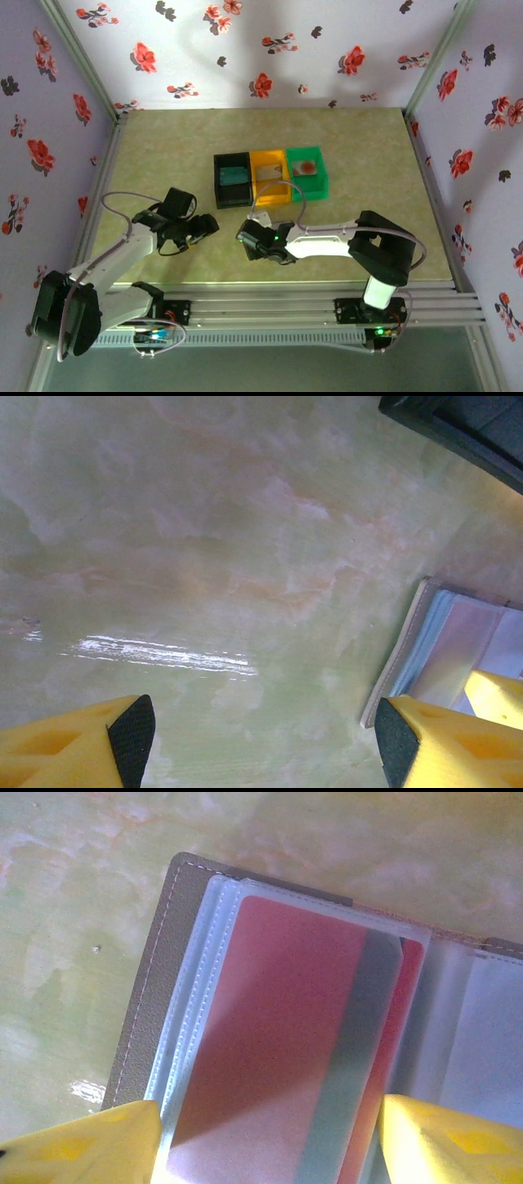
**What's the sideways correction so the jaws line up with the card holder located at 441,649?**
About 11.5 cm to the right, I think.

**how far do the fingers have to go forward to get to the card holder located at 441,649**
9.7 cm more.

